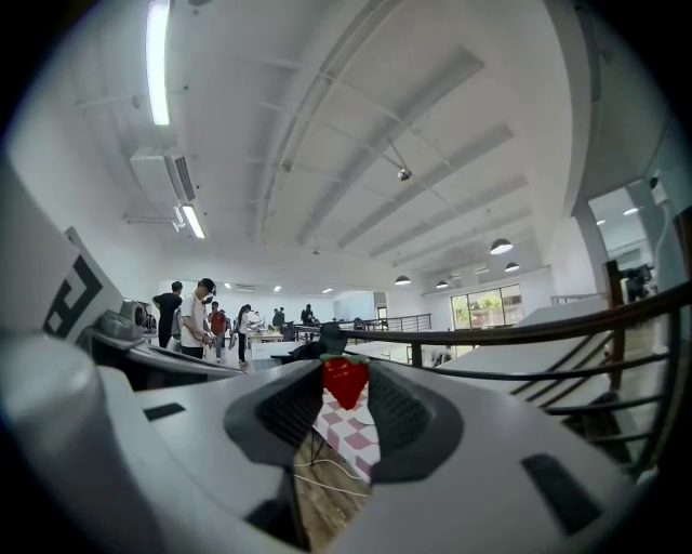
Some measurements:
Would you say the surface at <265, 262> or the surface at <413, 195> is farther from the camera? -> The surface at <265, 262>.
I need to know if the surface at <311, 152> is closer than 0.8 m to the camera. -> Nope.
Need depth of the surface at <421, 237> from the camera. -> 4.53 m.
